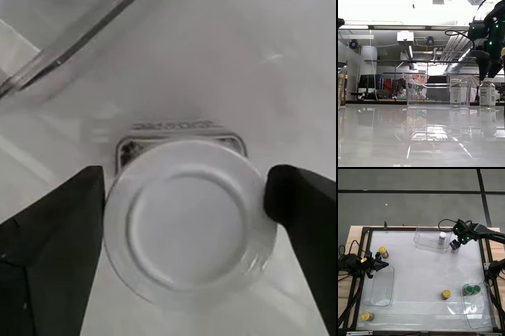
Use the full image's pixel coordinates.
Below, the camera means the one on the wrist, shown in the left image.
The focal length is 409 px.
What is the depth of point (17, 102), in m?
0.205
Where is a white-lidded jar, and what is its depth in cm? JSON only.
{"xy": [188, 223], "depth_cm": 9.7}
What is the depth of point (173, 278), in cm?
9.6
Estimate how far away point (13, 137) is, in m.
0.207
